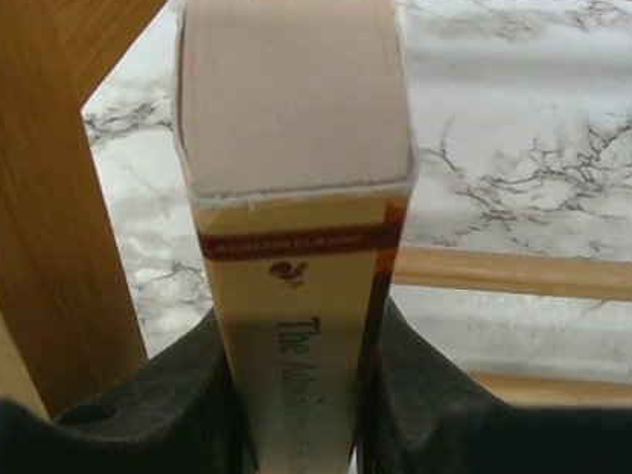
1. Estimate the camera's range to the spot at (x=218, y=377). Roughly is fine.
The camera's distance to the spot at (x=218, y=377) comes out to 9cm.
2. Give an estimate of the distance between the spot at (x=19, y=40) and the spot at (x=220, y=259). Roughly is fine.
The spot at (x=19, y=40) and the spot at (x=220, y=259) sit about 4cm from each other.
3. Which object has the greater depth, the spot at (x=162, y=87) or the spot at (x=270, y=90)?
Of the spot at (x=162, y=87) and the spot at (x=270, y=90), the one with the larger depth is the spot at (x=162, y=87).
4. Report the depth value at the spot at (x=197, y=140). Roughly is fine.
The spot at (x=197, y=140) has a depth from the camera of 6cm.
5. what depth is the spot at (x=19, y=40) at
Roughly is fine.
Looking through the camera, the spot at (x=19, y=40) is about 8cm away.
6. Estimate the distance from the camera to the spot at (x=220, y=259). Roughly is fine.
The depth of the spot at (x=220, y=259) is 6cm.
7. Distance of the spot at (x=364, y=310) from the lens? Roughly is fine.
The range from the camera to the spot at (x=364, y=310) is 8cm.
